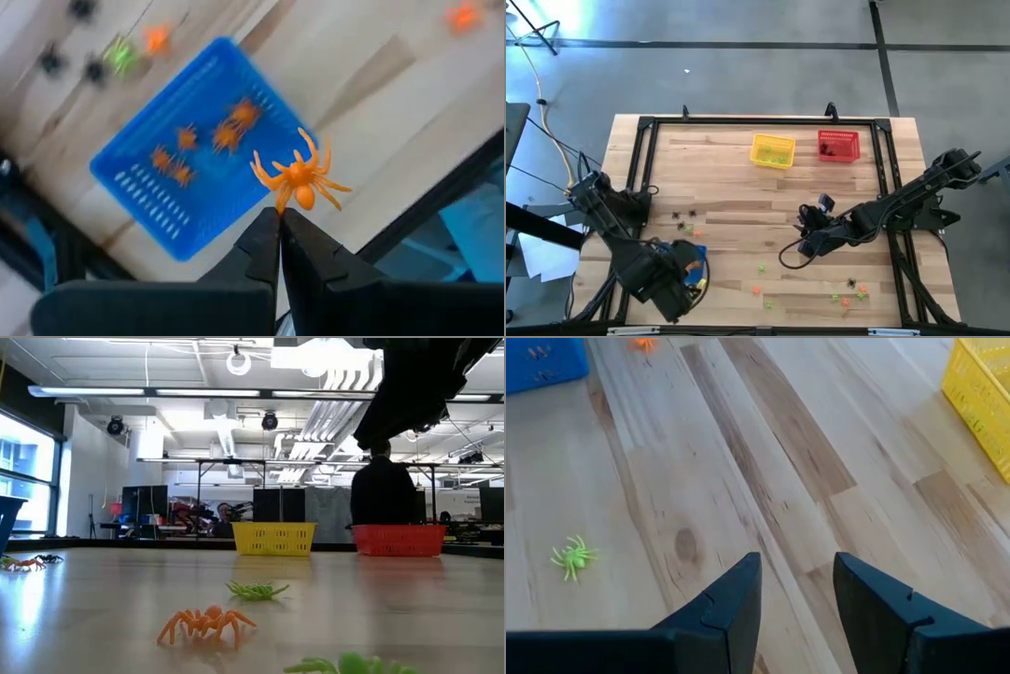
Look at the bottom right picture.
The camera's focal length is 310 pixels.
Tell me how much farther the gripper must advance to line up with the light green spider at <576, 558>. ~11.2cm
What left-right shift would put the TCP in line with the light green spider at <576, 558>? 16.1cm left
